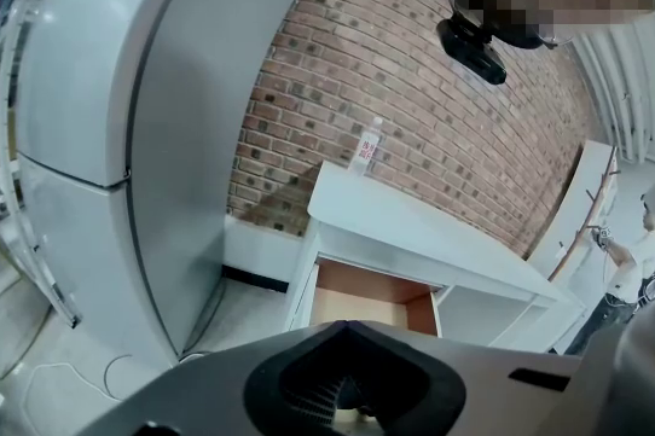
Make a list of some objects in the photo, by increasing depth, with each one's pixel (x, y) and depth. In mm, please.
white cabinet: [372, 250]; 290 mm
clear plastic bottle: [360, 162]; 636 mm

